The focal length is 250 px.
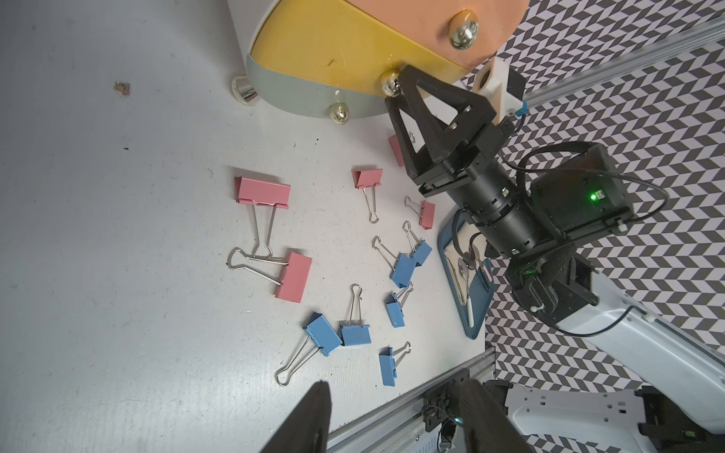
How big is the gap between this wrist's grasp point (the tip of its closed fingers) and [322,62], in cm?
21.4

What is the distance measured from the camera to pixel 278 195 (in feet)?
0.935

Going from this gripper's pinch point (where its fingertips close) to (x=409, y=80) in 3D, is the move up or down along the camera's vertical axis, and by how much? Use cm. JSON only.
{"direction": "up", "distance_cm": 18.3}

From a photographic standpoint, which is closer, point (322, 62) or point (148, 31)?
point (322, 62)

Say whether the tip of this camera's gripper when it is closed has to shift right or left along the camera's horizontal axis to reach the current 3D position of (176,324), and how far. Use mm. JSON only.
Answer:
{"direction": "left", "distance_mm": 184}

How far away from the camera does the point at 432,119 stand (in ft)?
0.729

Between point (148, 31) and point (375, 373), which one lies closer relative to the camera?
point (148, 31)

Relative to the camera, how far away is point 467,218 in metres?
0.280

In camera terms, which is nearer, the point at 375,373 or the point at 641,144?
the point at 375,373

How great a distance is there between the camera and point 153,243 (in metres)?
0.215

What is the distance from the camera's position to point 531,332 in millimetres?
758

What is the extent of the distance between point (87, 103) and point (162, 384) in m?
0.214

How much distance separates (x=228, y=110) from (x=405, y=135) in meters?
0.186

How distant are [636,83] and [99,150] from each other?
1.024m

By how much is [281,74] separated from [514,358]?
0.878 meters

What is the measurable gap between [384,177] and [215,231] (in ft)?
0.925

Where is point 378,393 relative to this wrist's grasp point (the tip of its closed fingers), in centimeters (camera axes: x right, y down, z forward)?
(-1.1, 17.7, 31.5)

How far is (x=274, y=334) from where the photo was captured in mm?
288

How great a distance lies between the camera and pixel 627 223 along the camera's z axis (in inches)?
8.87

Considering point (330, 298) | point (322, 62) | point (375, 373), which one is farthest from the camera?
point (375, 373)

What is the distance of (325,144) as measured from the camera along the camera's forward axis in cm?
35.5

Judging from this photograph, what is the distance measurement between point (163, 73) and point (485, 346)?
2.804 ft

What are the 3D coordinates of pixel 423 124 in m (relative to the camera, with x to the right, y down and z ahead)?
(0.035, -0.098, 0.223)

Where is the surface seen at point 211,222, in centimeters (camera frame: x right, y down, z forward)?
(-16.9, -1.9, 24.7)

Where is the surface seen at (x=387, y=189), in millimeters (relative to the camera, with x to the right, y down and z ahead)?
(6, -90, 456)

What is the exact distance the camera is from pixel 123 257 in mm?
201

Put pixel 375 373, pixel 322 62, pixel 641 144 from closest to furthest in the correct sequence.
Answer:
1. pixel 322 62
2. pixel 375 373
3. pixel 641 144
